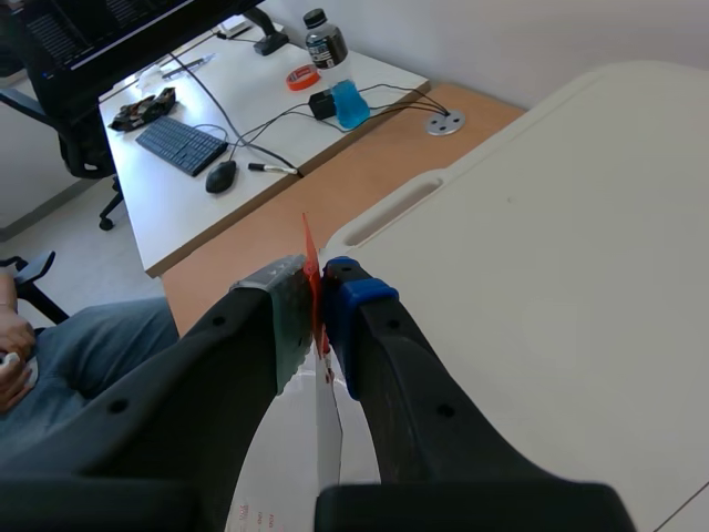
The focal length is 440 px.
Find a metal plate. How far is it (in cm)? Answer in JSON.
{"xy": [439, 126], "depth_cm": 81.0}
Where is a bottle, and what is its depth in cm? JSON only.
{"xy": [326, 44], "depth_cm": 76.4}
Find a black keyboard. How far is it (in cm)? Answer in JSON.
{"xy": [181, 144], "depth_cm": 108.6}
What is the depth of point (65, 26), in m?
0.980
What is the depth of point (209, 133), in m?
1.098
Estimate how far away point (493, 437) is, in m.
0.061
